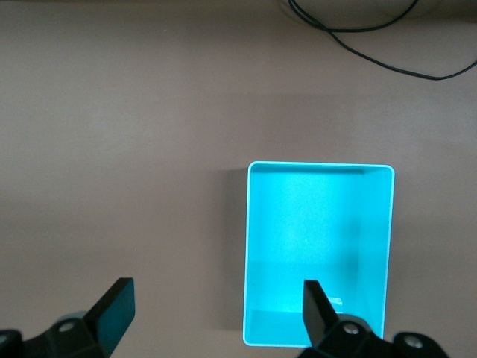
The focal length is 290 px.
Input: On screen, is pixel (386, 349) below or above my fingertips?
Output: below
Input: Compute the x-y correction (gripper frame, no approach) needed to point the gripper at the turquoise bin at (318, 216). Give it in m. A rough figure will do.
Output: 0.17 right, then 0.06 down
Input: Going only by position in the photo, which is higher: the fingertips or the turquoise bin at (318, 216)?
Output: the turquoise bin at (318, 216)
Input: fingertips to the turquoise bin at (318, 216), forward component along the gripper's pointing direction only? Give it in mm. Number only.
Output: 409
